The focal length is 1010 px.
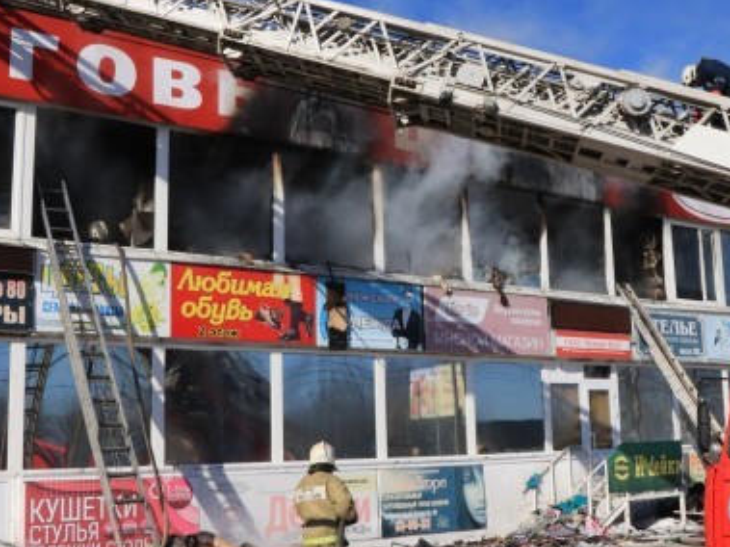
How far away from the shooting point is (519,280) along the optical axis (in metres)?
15.8

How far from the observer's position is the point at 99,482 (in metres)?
11.7

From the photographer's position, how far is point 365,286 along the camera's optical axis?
1398 centimetres

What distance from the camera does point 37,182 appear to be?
12181mm

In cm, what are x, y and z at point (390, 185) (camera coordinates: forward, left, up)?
(1484, -37, 130)

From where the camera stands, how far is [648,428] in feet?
56.7

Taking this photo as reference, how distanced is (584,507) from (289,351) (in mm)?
5269

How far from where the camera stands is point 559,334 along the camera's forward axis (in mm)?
15852

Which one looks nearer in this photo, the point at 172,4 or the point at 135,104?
the point at 172,4

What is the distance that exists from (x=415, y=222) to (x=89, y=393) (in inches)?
224

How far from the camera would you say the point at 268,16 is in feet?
33.8

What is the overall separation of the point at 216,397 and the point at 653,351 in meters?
7.27

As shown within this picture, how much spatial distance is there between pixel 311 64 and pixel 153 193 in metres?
3.63

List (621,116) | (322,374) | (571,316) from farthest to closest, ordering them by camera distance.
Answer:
1. (571,316)
2. (322,374)
3. (621,116)

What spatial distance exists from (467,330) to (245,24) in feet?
20.4

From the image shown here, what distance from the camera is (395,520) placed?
13.7m

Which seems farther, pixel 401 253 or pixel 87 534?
pixel 401 253

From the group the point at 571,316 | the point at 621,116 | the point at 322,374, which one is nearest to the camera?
the point at 621,116

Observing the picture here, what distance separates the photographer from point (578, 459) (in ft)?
52.4

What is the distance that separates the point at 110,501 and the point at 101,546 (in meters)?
1.17

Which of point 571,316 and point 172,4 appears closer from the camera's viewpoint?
point 172,4

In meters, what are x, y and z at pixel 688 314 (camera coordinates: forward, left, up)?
(17.71, -5.81, -0.75)

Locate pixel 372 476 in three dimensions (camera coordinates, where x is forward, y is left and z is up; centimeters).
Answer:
(1364, -11, -274)
